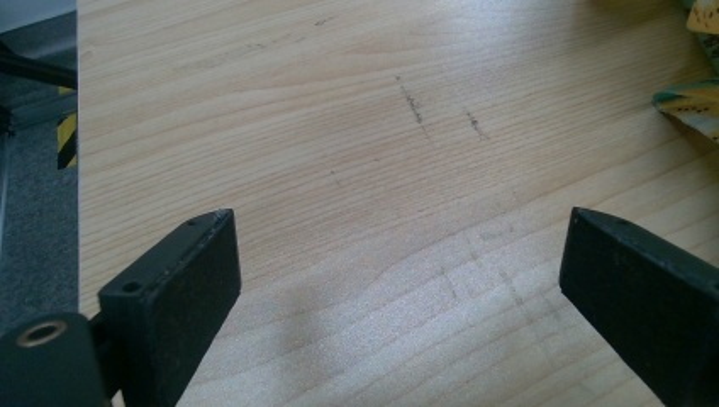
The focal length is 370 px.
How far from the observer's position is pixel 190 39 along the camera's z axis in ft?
0.654

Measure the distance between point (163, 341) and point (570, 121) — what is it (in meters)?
0.162

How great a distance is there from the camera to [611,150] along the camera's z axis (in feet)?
0.475

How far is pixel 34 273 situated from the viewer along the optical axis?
2.851ft

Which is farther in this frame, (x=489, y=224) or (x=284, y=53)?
(x=284, y=53)

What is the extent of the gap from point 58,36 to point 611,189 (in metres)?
1.503

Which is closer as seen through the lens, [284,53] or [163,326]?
[163,326]

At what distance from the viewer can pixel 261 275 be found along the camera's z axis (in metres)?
0.136

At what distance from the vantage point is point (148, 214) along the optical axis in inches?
5.99

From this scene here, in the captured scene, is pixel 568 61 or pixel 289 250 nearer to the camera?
pixel 289 250

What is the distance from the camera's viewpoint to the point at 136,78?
0.189m

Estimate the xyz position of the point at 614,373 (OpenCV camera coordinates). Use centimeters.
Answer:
(7.7, 5.1, 11.0)

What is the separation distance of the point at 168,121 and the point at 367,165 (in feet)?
0.325

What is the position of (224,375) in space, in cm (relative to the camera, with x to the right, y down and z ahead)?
(-4.5, 5.7, 12.1)

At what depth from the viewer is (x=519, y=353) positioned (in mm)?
115

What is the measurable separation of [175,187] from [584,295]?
0.152 meters

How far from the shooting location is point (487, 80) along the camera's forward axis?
6.56 inches
